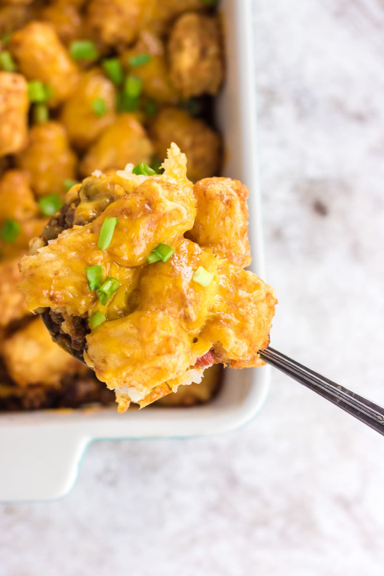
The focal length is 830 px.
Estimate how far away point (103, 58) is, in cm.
42.0
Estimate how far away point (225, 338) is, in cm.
27.0
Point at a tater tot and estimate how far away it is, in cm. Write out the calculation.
Position in the image: (223, 218)
Edges: (213, 178), (234, 263)
Size in pixels = √((234 − 213)² + (263 − 178)²) = 88 px
Physical size ≈ 3.0 cm
Depth = focal length × physical size ÷ size in pixels = 830 × 3.0 ÷ 88 = 28.3 cm
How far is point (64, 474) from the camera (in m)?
0.349
